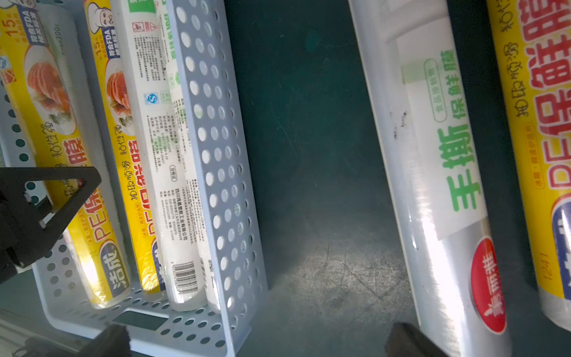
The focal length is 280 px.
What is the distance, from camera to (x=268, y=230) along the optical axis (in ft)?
0.85

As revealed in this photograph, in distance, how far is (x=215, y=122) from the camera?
0.20m

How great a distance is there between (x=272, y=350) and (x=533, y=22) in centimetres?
29.8

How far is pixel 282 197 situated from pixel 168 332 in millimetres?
150

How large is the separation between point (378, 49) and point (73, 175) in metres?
0.24

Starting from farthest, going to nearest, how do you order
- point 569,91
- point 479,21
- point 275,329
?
point 275,329 → point 479,21 → point 569,91

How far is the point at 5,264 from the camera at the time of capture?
6.46 inches

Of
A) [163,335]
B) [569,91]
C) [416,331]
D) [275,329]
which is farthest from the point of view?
[275,329]

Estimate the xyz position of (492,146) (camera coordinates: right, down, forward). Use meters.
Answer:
(0.132, -0.019, 0.197)

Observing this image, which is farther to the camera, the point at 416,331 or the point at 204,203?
the point at 204,203

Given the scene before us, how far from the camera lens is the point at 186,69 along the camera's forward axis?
0.17 meters

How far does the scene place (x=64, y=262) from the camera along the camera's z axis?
0.30 metres

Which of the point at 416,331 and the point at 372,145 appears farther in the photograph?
the point at 372,145

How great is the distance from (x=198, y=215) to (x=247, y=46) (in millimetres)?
142

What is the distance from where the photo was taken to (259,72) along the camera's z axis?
24.2 centimetres

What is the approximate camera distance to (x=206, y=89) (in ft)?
0.64

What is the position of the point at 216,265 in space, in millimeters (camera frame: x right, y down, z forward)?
(-47, 55, 182)

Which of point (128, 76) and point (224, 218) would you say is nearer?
point (224, 218)

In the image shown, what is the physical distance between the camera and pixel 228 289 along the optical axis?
19.5cm

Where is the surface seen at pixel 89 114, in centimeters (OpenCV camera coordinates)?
(-22.5, -6.8, 29.3)

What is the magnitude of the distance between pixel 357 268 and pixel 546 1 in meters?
0.18

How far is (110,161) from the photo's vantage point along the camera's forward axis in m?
0.31

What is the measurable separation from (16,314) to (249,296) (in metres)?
0.58
